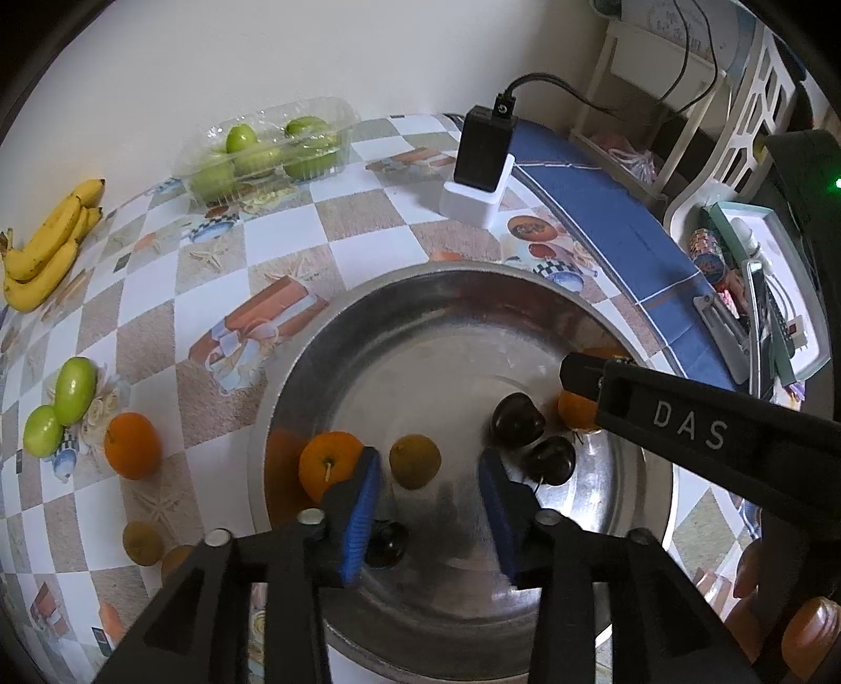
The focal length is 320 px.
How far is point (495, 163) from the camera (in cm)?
20.6
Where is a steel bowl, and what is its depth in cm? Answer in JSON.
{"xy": [424, 348], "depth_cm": 19.2}
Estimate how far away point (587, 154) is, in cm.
41.8
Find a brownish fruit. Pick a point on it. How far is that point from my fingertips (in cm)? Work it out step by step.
Where the fingertips would meet: at (425, 454), depth ≈ 13.1 cm
Brownish fruit: at (413, 456), depth ≈ 15.1 cm
Forward = object depth - fingertip depth = 15.1 - 13.1 = 2.0 cm
Right of the fingertips ≈ -0.6 cm
Down from the fingertips ≈ 0.7 cm
Distance = sqrt(forward^2 + right^2 + down^2) = sqrt(2.0^2 + (-0.6)^2 + 0.7^2) = 2.2 cm
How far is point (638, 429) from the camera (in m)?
0.067
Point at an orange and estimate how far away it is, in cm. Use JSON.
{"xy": [331, 454], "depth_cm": 13.5}
